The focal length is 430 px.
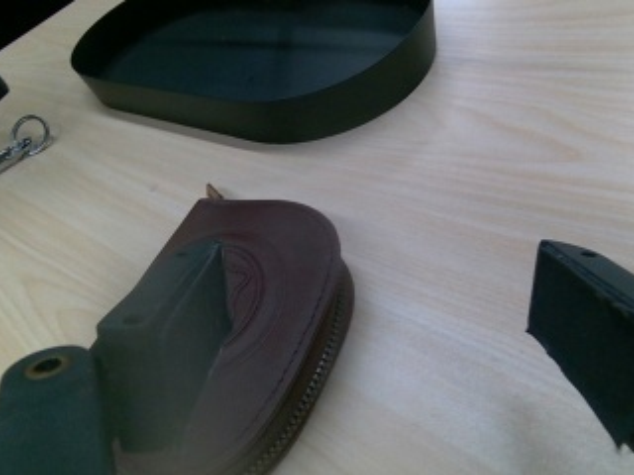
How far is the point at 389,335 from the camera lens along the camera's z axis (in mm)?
159

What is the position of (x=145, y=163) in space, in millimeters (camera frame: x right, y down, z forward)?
(-107, -47, 275)

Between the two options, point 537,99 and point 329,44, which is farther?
point 329,44

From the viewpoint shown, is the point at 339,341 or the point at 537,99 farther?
the point at 537,99

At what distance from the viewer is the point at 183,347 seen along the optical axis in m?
0.076

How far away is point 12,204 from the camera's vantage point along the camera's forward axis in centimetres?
29.2

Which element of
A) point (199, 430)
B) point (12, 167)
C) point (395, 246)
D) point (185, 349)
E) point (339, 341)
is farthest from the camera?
point (12, 167)

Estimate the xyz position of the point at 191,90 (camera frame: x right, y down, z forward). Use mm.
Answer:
(-90, -107, 315)

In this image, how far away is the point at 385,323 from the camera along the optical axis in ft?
0.532

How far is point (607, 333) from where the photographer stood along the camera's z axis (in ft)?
0.229

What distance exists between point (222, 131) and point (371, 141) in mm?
94

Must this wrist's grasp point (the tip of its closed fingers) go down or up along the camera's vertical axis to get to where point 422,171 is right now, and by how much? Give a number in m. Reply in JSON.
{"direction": "up", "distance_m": 0.038}

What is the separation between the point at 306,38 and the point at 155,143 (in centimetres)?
12.8

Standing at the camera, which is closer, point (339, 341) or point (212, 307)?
point (212, 307)

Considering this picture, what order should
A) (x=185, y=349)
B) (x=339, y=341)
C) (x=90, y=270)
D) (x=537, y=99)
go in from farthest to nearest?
(x=90, y=270), (x=537, y=99), (x=339, y=341), (x=185, y=349)

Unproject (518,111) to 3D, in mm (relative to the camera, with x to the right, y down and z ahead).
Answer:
(99, -62, 206)

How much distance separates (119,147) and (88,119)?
2.54 inches

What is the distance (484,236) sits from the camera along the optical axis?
6.73 inches

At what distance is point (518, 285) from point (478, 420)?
51mm

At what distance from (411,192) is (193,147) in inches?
5.67

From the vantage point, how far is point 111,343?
67 millimetres

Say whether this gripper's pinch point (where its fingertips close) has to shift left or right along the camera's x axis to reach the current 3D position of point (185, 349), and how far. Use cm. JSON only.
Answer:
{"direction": "left", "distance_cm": 3.8}

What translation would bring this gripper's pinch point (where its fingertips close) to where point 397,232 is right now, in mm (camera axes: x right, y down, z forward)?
(20, -9, 73)

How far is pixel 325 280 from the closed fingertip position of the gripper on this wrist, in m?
0.040

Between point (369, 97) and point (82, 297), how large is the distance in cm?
17.7

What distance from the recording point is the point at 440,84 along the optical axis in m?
0.236

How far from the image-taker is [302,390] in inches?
5.32
